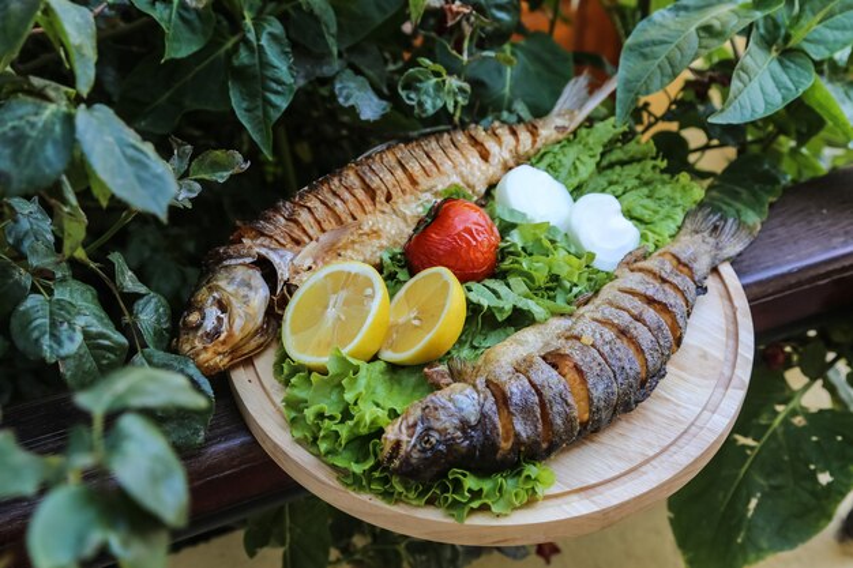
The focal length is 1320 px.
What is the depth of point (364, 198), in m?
0.909
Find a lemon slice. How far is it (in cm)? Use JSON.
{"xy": [337, 315], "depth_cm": 81.5}
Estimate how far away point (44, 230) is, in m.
0.752
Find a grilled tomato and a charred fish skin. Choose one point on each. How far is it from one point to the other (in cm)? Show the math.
Grilled tomato: pixel (455, 241), depth: about 85.9 cm
Charred fish skin: pixel (365, 213), depth: about 90.7 cm
Difference across the image: about 6.4 cm
Depth difference = 90.7 - 85.9 = 4.8 cm
Straight-line distance = sqrt(difference across the image^2 + depth difference^2) = sqrt(6.4^2 + 4.8^2) = 8.0 cm
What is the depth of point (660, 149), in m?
1.042
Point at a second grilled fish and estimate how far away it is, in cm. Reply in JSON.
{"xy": [566, 364], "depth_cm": 79.0}
